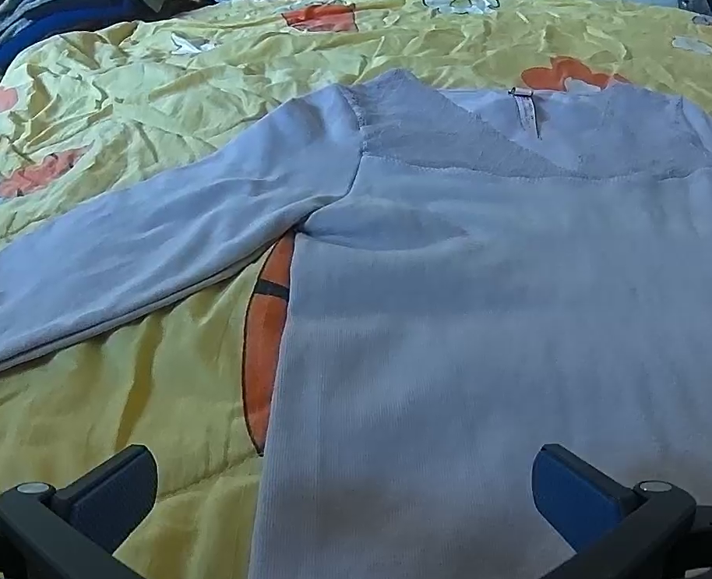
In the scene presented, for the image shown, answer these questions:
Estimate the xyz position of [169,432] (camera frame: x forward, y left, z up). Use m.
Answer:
(0.199, 0.068, -0.051)

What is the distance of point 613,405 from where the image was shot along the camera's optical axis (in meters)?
0.19

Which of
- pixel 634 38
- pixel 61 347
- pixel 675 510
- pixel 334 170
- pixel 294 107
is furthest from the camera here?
pixel 634 38

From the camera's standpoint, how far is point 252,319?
23.9 cm

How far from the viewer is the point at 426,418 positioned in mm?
195

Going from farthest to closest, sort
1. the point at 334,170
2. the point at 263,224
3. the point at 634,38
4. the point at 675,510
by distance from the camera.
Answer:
the point at 634,38
the point at 334,170
the point at 263,224
the point at 675,510

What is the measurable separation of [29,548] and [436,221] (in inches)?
9.40

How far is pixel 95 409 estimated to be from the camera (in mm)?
206

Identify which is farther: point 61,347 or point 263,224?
point 263,224

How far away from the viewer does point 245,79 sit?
449mm

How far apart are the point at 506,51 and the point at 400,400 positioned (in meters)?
0.39

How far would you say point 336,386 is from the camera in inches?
8.18

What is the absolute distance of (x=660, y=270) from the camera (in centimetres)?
24.9

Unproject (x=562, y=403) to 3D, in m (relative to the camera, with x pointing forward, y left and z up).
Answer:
(0.195, -0.074, -0.040)

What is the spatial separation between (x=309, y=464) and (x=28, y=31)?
28.80 inches

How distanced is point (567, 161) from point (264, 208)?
17.8 centimetres

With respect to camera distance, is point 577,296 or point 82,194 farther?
point 82,194

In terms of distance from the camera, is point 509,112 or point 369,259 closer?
point 369,259

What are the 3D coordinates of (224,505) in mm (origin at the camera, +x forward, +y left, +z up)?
(175, 42, -69)

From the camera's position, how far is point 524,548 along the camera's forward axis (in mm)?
155

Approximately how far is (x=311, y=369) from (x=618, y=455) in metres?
0.12

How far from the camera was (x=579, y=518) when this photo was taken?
0.11 meters

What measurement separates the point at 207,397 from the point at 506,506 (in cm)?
11.4
